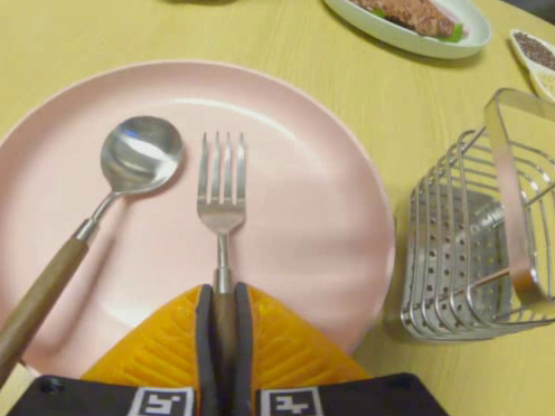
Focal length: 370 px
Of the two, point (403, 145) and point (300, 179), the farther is point (403, 145).
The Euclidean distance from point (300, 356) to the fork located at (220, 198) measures 4.4 in.
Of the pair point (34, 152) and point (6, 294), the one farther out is point (34, 152).
